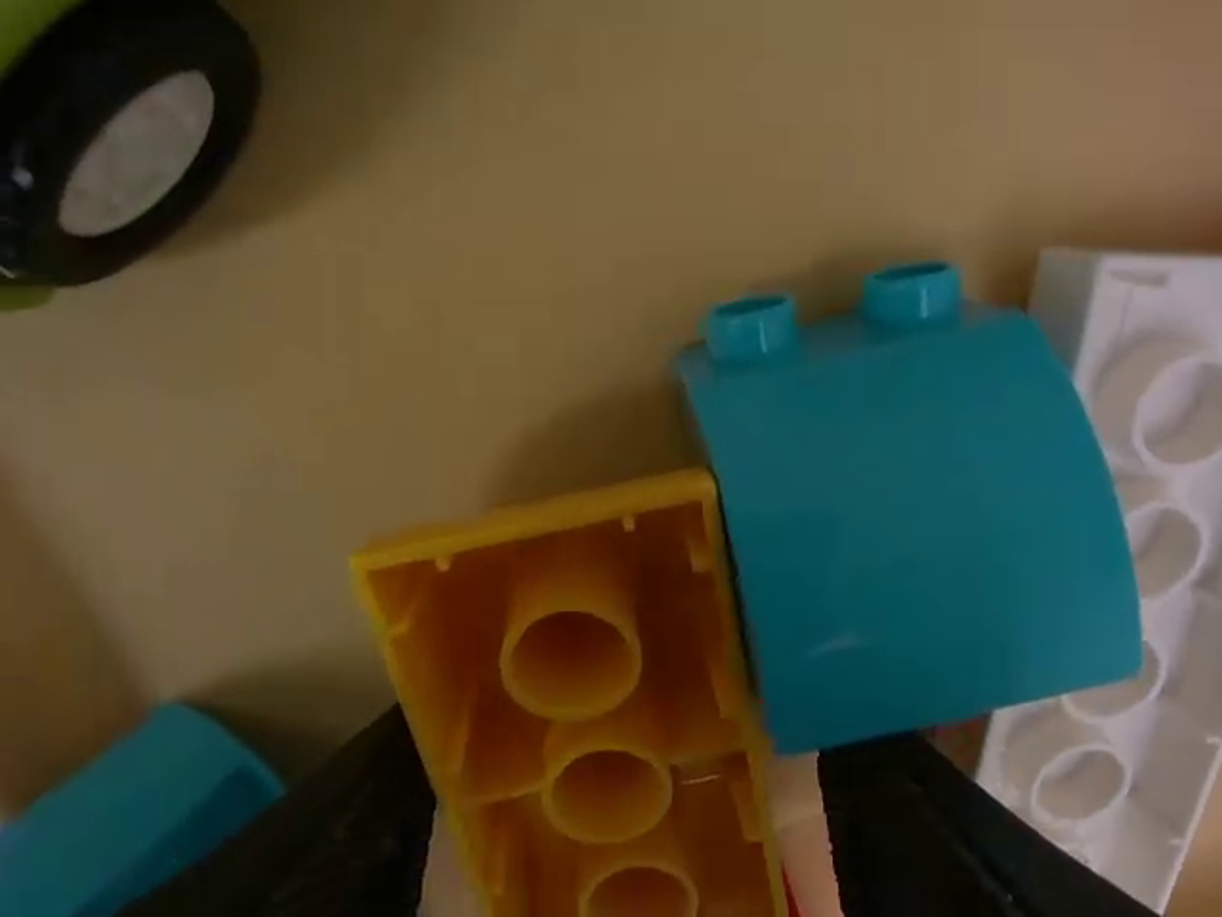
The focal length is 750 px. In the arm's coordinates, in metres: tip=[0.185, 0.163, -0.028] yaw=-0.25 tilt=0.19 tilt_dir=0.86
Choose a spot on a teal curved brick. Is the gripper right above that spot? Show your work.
Teal curved brick: pixel (919, 514)
Where the gripper would land: (631, 736)
Gap right in the image ≈ 0.022 m
Gap up in the image ≈ 0.038 m
Image right, in the arm's axes = (cos(yaw), sin(yaw)) = (cos(-0.25), sin(-0.25)) = (0.969, -0.247)
Image up, in the arm's axes = (-sin(yaw), cos(yaw)) = (0.247, 0.969)
Move = gap right × image right + gap up × image up = 0.022 × (0.969, -0.247) + 0.038 × (0.247, 0.969) = (0.031, 0.031) m
Goal = tip + move = (0.185, 0.163) + (0.031, 0.031) = (0.216, 0.194) m
Length of the move = √(0.031² + 0.031²) = 0.044 m
Lined up (within 0.02 m)? 0.044 ≥ 0.02, so no
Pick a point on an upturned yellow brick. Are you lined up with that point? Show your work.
Upturned yellow brick: pixel (569, 660)
Where the gripper would land: (631, 736)
Gap right in the image ≈ -0.007 m
Gap up in the image ≈ 0.021 m
Image right, in the arm's axes = (cos(yaw), sin(yaw)) = (cos(-0.25), sin(-0.25)) = (0.969, -0.247)
Image up, in the arm's axes = (-sin(yaw), cos(yaw)) = (0.247, 0.969)
Move = gap right × image right + gap up × image up = -0.007 × (0.969, -0.247) + 0.021 × (0.247, 0.969) = (-0.002, 0.022) m
Goal = tip + move = (0.185, 0.163) + (-0.002, 0.022) = (0.183, 0.185) m
Length of the move = √((-0.002)² + 0.022²) = 0.022 m
Lined up (within 0.02 m)? 0.022 ≥ 0.02, so no
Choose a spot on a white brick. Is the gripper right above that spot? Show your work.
White brick: pixel (1117, 767)
Where the gripper would land: (631, 736)
Gap right in the image ≈ 0.058 m
Gap up in the image ≈ -0.002 m
Image right, in the arm's axes = (cos(yaw), sin(yaw)) = (cos(-0.25), sin(-0.25)) = (0.969, -0.247)
Image up, in the arm's axes = (-sin(yaw), cos(yaw)) = (0.247, 0.969)
Move = gap right × image right + gap up × image up = 0.058 × (0.969, -0.247) + (-0.002) × (0.247, 0.969) = (0.056, -0.016) m
Goal = tip + move = (0.185, 0.163) + (0.056, -0.016) = (0.241, 0.147) m
Length of the move = √(0.056² + (-0.016)²) = 0.058 m
Lined up (within 0.02 m)? 0.058 ≥ 0.02, so no
